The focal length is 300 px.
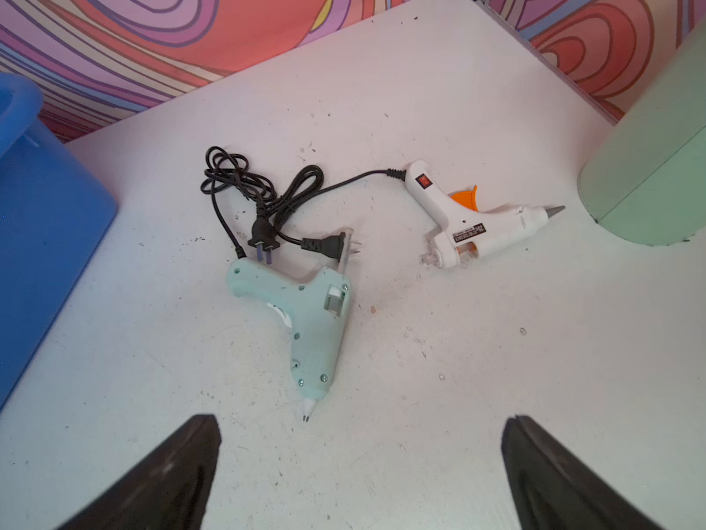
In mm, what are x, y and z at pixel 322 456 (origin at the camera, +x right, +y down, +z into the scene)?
(-23, 139, 233)

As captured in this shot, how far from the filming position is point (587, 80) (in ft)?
1.205

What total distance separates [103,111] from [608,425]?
2.225 ft

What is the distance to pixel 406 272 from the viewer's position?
282 mm

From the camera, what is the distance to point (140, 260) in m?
0.330

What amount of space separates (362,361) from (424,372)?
5.3cm

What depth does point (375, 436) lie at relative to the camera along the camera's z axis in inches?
9.16

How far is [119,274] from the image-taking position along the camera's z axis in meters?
0.326

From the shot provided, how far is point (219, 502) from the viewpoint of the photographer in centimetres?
23.1

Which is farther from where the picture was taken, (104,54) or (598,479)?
(104,54)

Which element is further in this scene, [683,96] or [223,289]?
[223,289]

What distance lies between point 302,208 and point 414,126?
6.42 inches

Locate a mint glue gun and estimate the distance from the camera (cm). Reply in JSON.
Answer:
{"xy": [311, 322], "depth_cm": 25.2}

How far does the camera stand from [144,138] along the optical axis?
1.334 feet

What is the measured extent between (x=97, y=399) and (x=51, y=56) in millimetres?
395

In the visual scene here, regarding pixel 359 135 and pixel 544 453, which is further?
pixel 359 135

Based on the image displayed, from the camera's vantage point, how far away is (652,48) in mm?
293

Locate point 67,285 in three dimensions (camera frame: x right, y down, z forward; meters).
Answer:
(-0.290, 0.019, 0.315)
